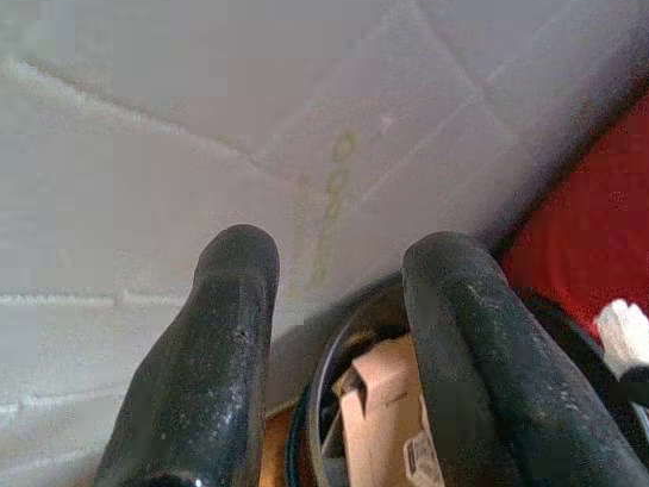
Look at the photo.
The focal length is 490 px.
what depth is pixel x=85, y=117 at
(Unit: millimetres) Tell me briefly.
Roughly 152 mm from the viewpoint.
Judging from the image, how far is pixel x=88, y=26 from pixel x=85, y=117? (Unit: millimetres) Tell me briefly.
Approximately 31 mm.
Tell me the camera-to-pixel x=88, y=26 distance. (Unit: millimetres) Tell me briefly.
It's about 131 mm away.
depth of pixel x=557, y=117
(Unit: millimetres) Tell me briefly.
I'd say 346 mm.
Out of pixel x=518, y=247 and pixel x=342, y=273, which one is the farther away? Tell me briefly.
Farther: pixel x=518, y=247
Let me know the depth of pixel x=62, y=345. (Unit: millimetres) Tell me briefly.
Its depth is about 248 mm.
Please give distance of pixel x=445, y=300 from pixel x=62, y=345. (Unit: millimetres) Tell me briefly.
Somewhere around 237 mm.
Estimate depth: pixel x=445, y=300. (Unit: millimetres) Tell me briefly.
It's roughly 75 mm from the lens.
